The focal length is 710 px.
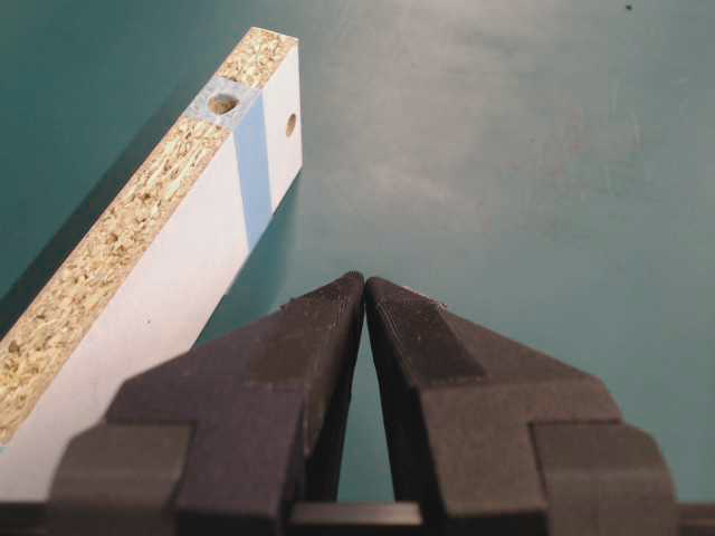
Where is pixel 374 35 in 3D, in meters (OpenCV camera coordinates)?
(0.013, -0.093, 0.287)

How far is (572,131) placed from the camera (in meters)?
0.26

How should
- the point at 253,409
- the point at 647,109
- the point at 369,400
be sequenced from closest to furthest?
1. the point at 253,409
2. the point at 369,400
3. the point at 647,109

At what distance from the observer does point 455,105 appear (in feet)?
0.87

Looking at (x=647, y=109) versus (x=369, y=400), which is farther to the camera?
(x=647, y=109)

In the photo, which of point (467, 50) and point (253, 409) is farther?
point (467, 50)

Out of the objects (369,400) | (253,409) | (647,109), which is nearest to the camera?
(253,409)

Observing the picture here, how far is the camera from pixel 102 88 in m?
0.26

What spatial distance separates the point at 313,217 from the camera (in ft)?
0.76

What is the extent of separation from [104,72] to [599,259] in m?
0.19

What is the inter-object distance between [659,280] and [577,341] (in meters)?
0.04

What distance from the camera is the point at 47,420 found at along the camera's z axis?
0.467ft

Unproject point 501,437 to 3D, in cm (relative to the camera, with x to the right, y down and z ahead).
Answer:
(1.6, 1.7, 7.1)

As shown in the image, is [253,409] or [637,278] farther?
[637,278]

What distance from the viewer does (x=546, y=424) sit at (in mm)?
72

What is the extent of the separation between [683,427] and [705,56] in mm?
172

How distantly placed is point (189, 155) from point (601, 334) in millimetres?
128

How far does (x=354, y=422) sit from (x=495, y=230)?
0.263ft

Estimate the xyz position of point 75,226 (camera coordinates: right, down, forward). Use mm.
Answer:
(-86, -12, 227)

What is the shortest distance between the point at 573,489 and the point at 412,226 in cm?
17.0

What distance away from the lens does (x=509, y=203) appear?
238mm

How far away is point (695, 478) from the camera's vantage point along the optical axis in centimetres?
18.5

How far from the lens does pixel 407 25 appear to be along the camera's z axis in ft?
0.96
